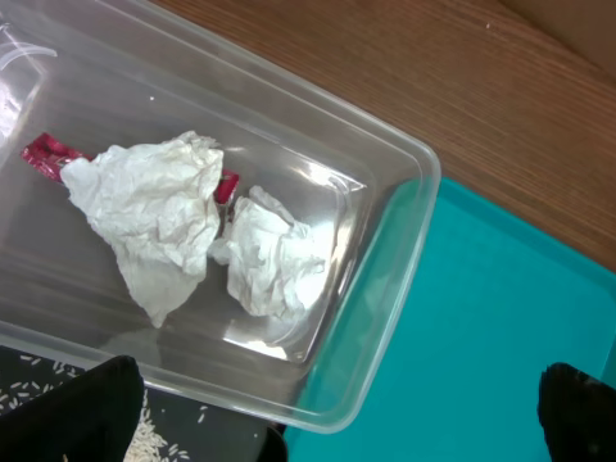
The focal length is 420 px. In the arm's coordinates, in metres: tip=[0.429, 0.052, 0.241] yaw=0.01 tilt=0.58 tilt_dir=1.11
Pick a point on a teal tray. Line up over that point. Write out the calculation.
Teal tray: at (516, 307)
Going straight down, the gripper lands at: (254, 293)
Gap right in the picture: about 0.252 m
Gap up in the picture: about -0.019 m
Picture right, in the arm's axes = (cos(yaw), sin(yaw)) = (cos(0.01), sin(0.01)) = (1.000, 0.010)
Picture up, in the arm's axes = (-sin(yaw), cos(yaw)) = (-0.010, 1.000)
Move = gap right * picture right + gap up * picture up = 0.252 * (1.000, 0.010) + (-0.019) * (-0.010, 1.000) = (0.252, -0.016) m
Target = tip + move = (0.429, 0.052) + (0.252, -0.016) = (0.681, 0.036) m
Length of the move = sqrt(0.252^2 + (-0.016)^2) = 0.253 m
Already lined up (within 0.02 m)? 0.253 >= 0.02, so no
